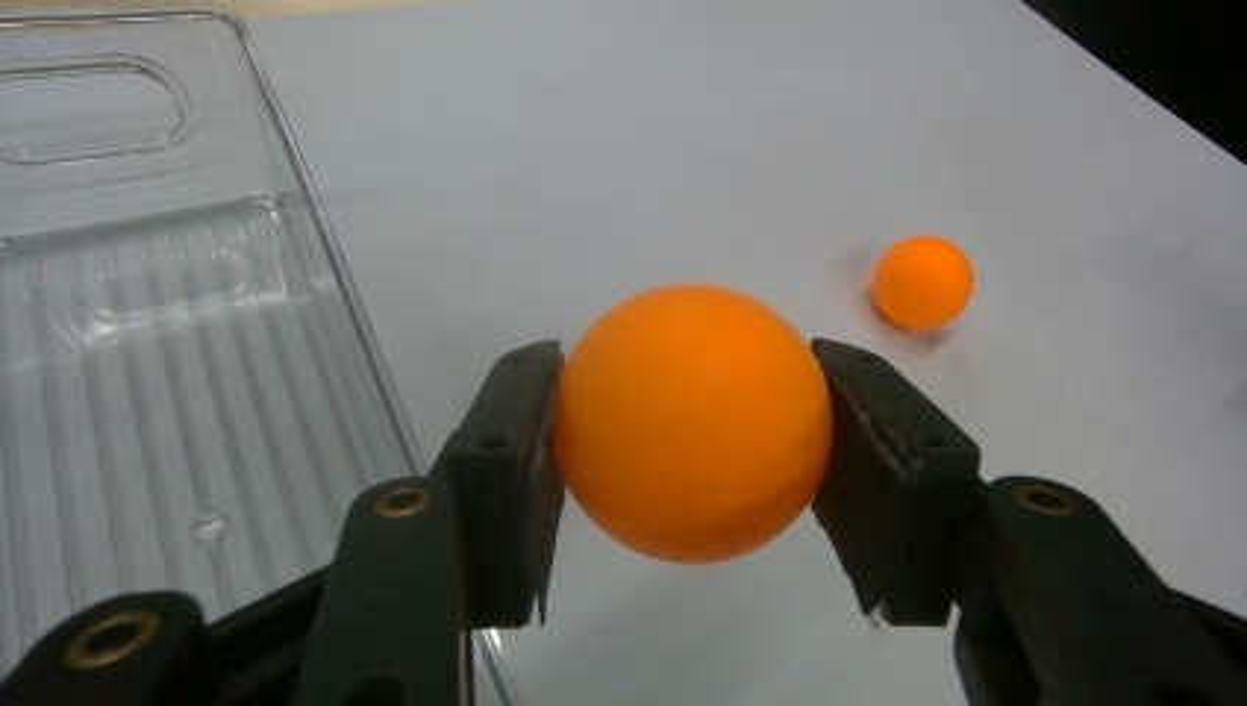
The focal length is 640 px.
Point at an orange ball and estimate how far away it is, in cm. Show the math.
Location: (924, 272)
Edge pixels: (922, 236), (922, 327)
Apparent span = 327 - 236 = 91 px
Real span ≈ 3.7 cm
Depth = focal length * real span / apparent span = 640 * 3.7 / 91 = 26.0 cm
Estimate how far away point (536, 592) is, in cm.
7.6
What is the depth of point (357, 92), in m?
0.28
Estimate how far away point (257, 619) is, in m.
0.06
